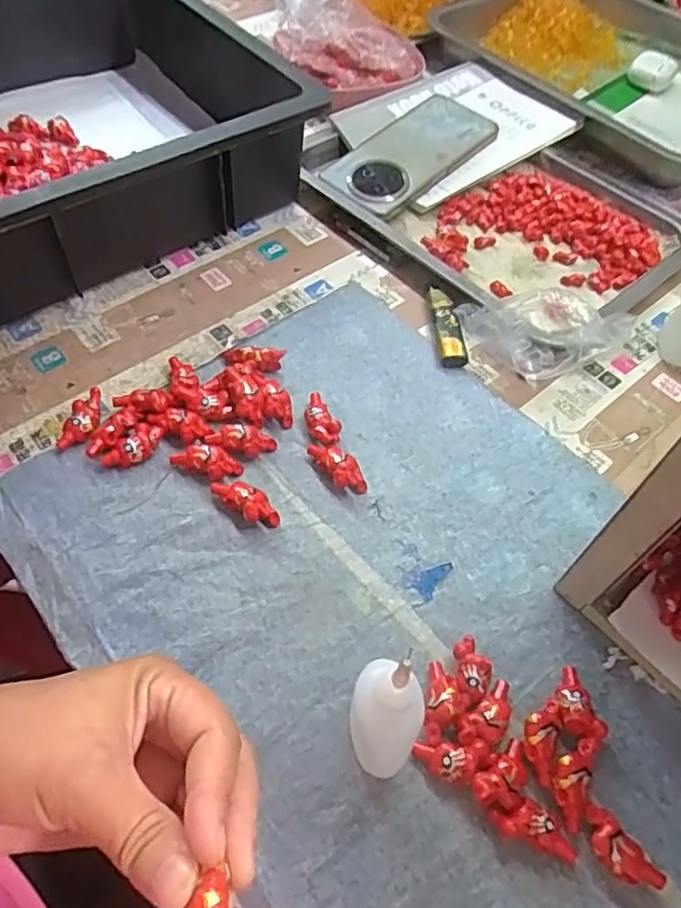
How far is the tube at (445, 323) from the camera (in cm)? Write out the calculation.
Edges: (435, 287), (455, 368)
True size ≈ 6.1 cm
Apparent size = √((455 − 435)² + (368 − 287)²) = 83 px
Focal length ≈ 620 px
Distance from the camera = focal length × true size / apparent size = 620 × 6.1 / 83 = 45.6 cm
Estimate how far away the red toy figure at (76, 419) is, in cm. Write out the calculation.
Edges: (93, 387), (64, 450)
True size ≈ 4.3 cm
Apparent size = √((93 − 64)² + (450 − 387)²) = 69 px
Distance from the camera = focal length × true size / apparent size = 620 × 4.3 / 69 = 38.6 cm
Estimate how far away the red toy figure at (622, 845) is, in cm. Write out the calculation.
Edges: (587, 805), (662, 890)
True size ≈ 5.0 cm
Apparent size = √((662 − 587)² + (890 − 805)²) = 113 px
Distance from the camera = focal length × true size / apparent size = 620 × 5.0 / 113 = 27.4 cm
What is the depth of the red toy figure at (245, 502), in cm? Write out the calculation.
Edges: (211, 484), (280, 523)
True size ≈ 4.6 cm
Apparent size = √((280 − 211)² + (523 − 484)²) = 79 px
Distance from the camera = focal length × true size / apparent size = 620 × 4.6 / 79 = 36.1 cm
